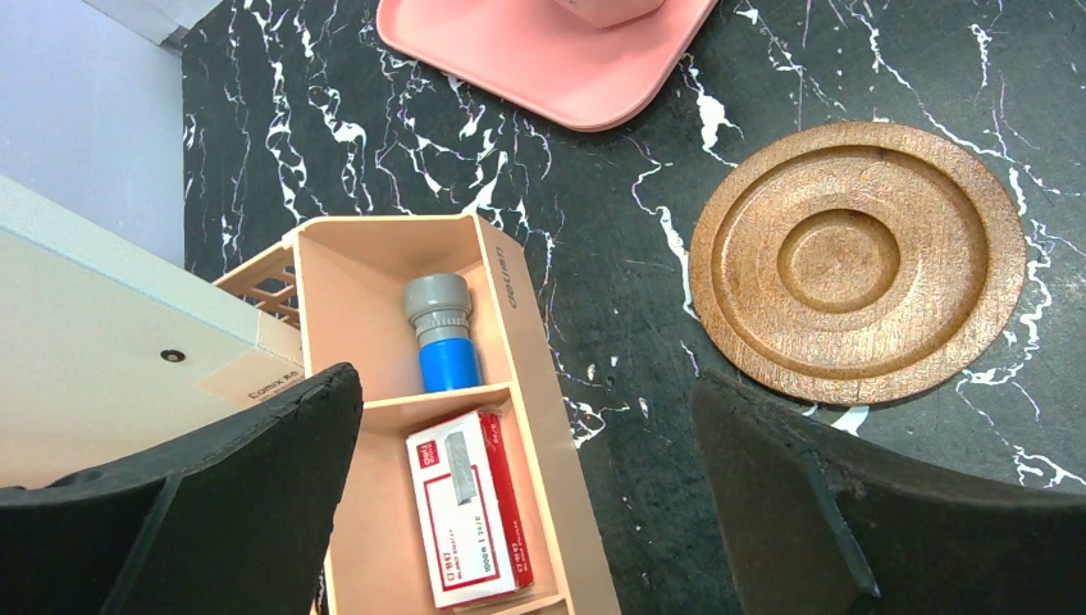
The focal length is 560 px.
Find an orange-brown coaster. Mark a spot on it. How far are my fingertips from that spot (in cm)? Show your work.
Where the fingertips would meet: pixel (524, 379), depth ≈ 14.9 cm
Orange-brown coaster: pixel (857, 255), depth ≈ 20.5 cm
Forward = object depth - fingertip depth = 20.5 - 14.9 = 5.6 cm
Right of the fingertips ≈ 12.4 cm
Down from the fingertips ≈ -3.9 cm
Straight-line distance = √(forward² + right² + down²) = √(5.6² + 12.4² + (-3.9)²) = 14.2 cm
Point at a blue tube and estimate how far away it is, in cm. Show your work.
Position in the image: (446, 355)
Opposite edges: (421, 369), (477, 359)
Size in pixels = √((477 - 421)² + (369 - 359)²) = 57 px
True size ≈ 2.6 cm
Distance = focal length · true size / size in pixels = 560 · 2.6 / 57 = 25.5 cm
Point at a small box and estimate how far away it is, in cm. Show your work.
Position in the image: (469, 518)
Opposite edges: (420, 518), (514, 498)
Size in pixels = √((514 - 420)² + (518 - 498)²) = 96 px
True size ≈ 4.0 cm
Distance = focal length · true size / size in pixels = 560 · 4.0 / 96 = 23.3 cm
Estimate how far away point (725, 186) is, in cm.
23.0
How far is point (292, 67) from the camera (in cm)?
42.0
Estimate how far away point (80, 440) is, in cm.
24.1
